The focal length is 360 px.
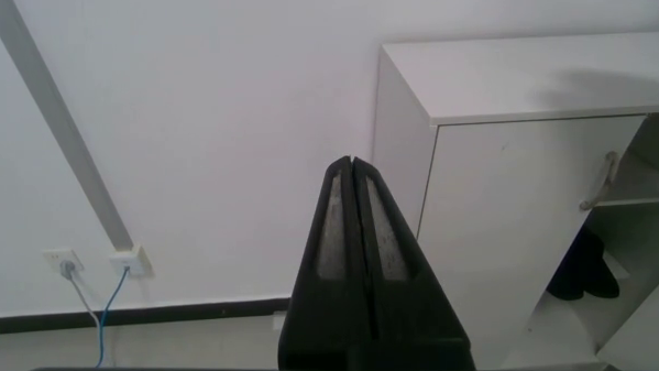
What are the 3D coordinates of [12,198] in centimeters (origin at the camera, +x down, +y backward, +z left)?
(3.0, -80.3, 73.0)

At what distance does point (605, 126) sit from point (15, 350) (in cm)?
154.2

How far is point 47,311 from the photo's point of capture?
105.5cm

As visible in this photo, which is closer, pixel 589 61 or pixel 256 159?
pixel 589 61

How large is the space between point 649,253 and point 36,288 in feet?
5.030

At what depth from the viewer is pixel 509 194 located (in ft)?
1.695

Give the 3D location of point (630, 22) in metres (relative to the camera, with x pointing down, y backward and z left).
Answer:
(-0.318, -0.708, -0.588)

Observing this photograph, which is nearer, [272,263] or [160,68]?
[160,68]

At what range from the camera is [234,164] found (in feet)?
2.642

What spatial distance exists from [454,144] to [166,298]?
3.206 feet

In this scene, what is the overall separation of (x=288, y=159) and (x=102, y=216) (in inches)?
18.19

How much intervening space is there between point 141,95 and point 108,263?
0.517m

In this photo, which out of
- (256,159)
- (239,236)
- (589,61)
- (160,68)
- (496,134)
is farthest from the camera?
(239,236)

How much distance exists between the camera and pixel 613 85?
1.646 ft

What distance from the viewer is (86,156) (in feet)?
2.463

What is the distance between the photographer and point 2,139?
2.344ft

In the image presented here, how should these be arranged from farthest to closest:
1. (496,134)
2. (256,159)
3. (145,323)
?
(145,323)
(256,159)
(496,134)

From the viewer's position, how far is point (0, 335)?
1.087 m

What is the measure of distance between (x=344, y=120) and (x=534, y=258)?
439 millimetres

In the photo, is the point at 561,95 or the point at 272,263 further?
the point at 272,263

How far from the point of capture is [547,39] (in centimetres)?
67.0

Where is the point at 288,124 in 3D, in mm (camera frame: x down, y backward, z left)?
(-128, -761, 88)

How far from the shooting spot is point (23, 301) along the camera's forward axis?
1019mm
